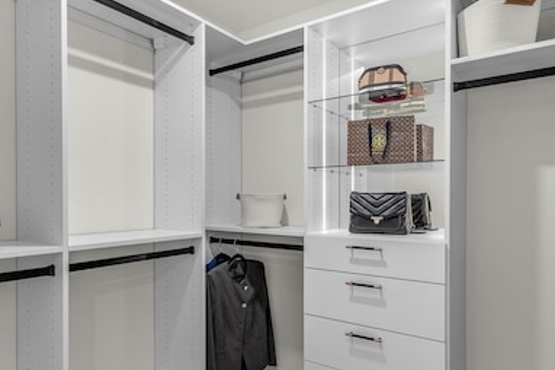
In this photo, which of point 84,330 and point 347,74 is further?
point 347,74

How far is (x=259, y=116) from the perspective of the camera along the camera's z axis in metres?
2.66

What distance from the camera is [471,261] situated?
1.99 metres

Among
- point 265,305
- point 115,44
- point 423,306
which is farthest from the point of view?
point 265,305

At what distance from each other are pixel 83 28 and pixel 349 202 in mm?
1479

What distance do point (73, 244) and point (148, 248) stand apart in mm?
627

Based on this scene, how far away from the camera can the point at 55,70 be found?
1459 mm

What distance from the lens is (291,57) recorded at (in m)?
2.47

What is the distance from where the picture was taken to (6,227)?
5.20ft

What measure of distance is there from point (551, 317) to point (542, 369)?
230 millimetres

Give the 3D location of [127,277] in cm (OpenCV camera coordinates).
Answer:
(-76, 47, 207)

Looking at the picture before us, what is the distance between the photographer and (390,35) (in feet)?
6.91

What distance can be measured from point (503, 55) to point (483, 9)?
0.19 meters

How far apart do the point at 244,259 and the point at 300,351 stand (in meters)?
0.64

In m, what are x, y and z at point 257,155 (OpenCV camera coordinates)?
(-0.13, -0.18, 2.66)

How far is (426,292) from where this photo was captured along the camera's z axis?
1657 millimetres

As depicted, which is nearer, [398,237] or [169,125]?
[398,237]

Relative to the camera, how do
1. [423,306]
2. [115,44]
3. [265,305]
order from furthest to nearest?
[265,305] > [115,44] > [423,306]

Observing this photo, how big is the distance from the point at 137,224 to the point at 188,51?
91 cm

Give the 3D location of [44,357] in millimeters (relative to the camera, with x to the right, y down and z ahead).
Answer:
(-864, 640, 1489)

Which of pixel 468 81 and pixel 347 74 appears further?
pixel 347 74

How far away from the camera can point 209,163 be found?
252cm

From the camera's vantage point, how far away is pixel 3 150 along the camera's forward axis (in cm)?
160
